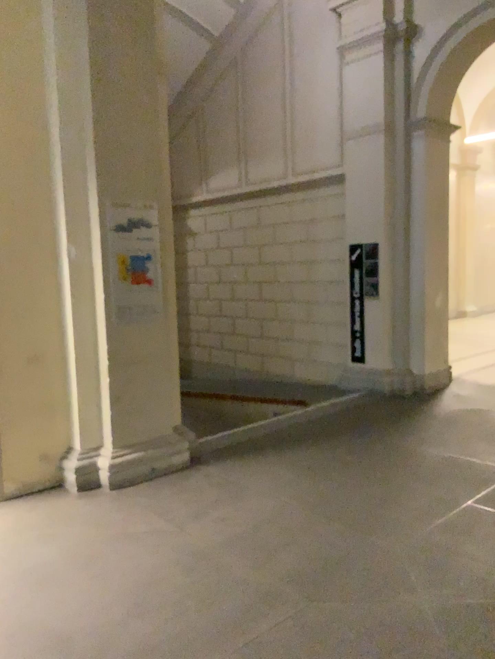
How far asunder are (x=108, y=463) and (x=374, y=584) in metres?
2.14

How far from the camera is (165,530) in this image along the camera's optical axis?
3316 millimetres

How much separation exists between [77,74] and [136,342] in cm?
191

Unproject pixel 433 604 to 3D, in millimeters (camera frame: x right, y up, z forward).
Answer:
(836, -1258, 2518)

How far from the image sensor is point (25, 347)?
3.93m

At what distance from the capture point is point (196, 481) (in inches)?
160

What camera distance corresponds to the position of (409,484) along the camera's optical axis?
12.7 feet

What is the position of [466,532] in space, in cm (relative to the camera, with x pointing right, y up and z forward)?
(124, -117, 317)

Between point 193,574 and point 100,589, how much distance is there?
458mm

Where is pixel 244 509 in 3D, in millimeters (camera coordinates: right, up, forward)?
(-23, -1167, 3559)

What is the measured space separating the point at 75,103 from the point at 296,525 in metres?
3.15

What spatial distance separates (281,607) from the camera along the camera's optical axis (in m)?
2.54

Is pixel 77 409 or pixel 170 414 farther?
pixel 170 414

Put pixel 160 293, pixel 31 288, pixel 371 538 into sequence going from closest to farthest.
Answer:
pixel 371 538 < pixel 31 288 < pixel 160 293

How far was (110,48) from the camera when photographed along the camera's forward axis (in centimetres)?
393

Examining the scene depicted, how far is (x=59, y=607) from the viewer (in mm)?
2584

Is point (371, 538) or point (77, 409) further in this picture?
point (77, 409)

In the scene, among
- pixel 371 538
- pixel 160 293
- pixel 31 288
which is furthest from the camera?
pixel 160 293

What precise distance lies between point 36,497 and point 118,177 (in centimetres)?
234

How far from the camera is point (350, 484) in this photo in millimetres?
3908

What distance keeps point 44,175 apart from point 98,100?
2.12 ft

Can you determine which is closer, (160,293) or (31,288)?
(31,288)

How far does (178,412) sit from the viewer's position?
457cm
